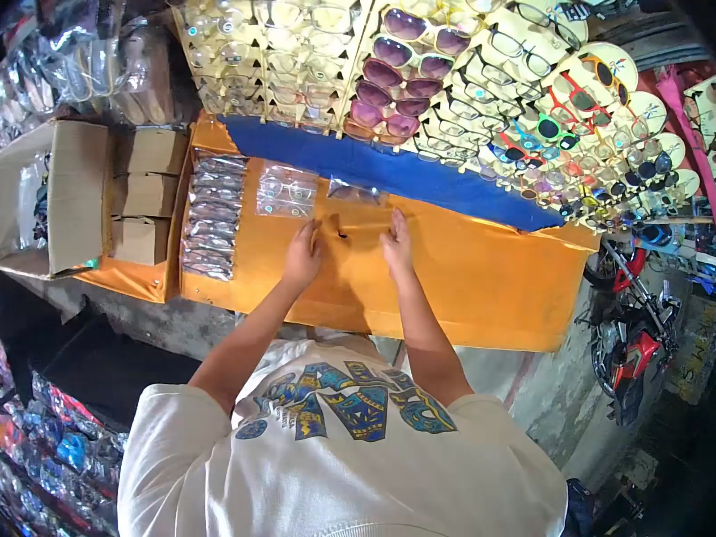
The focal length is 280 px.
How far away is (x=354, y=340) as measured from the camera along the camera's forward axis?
753 millimetres

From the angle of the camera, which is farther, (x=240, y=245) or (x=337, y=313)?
(x=337, y=313)

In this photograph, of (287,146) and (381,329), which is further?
(381,329)

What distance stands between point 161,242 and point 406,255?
602mm

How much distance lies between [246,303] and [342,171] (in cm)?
43.1

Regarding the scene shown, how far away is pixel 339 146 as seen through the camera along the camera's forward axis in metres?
0.610

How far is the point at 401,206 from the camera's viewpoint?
71.9cm

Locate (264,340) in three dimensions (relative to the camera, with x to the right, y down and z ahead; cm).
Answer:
(-15.4, 12.0, 42.9)

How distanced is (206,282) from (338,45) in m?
0.635

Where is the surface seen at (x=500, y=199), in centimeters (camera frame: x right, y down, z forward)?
(41.2, -20.0, 70.4)

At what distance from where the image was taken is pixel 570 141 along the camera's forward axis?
0.388 meters

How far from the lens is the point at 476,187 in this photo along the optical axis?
0.684 meters

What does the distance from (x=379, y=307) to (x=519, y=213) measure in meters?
0.508

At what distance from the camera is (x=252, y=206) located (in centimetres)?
65.3

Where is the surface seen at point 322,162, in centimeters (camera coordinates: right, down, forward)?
(-8.5, -25.8, 62.9)

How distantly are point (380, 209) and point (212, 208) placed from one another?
0.433m

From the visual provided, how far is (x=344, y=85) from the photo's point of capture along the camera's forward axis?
44.7 centimetres

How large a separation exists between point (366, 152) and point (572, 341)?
7.816 ft

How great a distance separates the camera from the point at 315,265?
0.538 meters

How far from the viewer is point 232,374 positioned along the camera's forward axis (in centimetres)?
35.5
